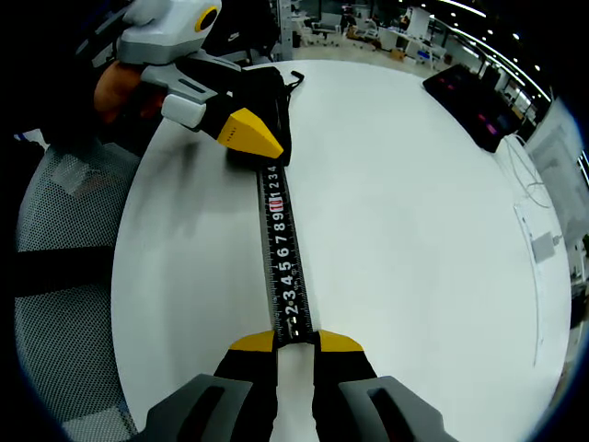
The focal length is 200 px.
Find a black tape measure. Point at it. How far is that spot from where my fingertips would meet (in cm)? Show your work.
Where the fingertips would meet: pixel (302, 324), depth ≈ 12.5 cm
Black tape measure: pixel (285, 281), depth ≈ 11.8 cm
Ahead = object depth - fingertip depth = 11.8 - 12.5 = -0.7 cm
Right of the fingertips ≈ -1.1 cm
Down from the fingertips ≈ -3.3 cm
Total distance = √(ahead² + right² + down²) = √((-0.7)² + (-1.1)² + (-3.3)²) = 3.5 cm
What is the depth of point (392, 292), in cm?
13.4
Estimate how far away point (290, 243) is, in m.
0.128
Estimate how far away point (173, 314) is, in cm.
12.8
